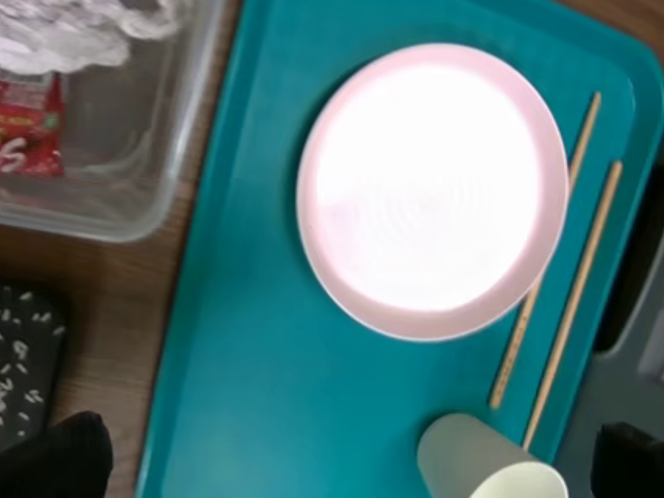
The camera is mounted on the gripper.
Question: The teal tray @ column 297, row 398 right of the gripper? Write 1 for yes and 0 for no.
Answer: 0

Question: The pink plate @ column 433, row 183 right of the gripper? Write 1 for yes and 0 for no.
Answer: 1

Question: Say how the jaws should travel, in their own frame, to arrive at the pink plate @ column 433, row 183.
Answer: 5.3 cm right, 3.0 cm down, 25.2 cm forward

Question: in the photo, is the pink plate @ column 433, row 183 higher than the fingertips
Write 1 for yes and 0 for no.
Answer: 1

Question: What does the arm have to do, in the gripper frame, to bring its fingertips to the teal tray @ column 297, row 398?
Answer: 3.7 cm left, 16.1 cm down, 19.4 cm forward

